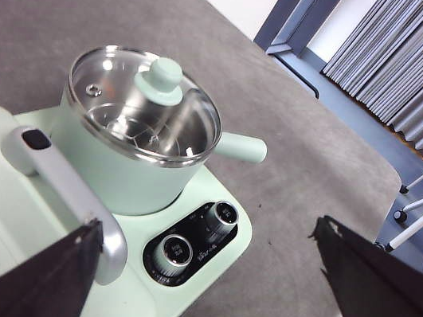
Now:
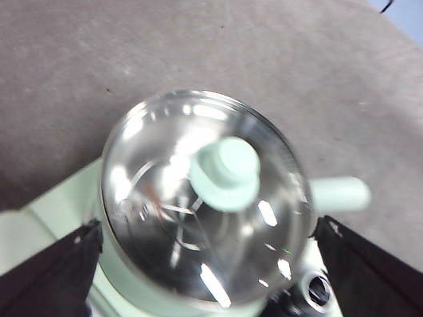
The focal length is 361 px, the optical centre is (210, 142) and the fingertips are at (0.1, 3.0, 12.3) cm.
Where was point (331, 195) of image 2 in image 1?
[235, 144]
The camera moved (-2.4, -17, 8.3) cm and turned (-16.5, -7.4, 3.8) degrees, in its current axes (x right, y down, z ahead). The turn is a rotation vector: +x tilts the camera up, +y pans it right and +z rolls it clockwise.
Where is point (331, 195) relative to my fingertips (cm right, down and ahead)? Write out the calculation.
Match in image 1: (235, 144)
Lens distortion: small
Corrected for the turn = (235, 144) rotated by (16.5, 7.4, -3.8) degrees = (281, 33)
Shift in y = 33 − 195 = -162 px
Pixels from centre = 33 − 142 = -109 px
Depth = (focal length × move down − pixels from centre × move ahead) ÷ shift = (361 × (-17) − (-109) × 8.3) ÷ (-162) = (-6137 − (-904.7)) ÷ (-162) = -5232.3 ÷ (-162) = 32.3 cm
Right of the camera = (x − centre x) × depth ÷ focal length = (331 − 210) × 32.3 ÷ 361 = 10.8 cm
Down from the camera = (y − centre y) × depth ÷ focal length = (195 − 142) × 32.3 ÷ 361 = 4.7 cm
Offset = (right, down, depth) − fingertips = (10.8, 4.7, 32.3) − (0.1, 3.0, 12.3) = (10.7, 1.7, 20.0) cm
Between the fingers? no
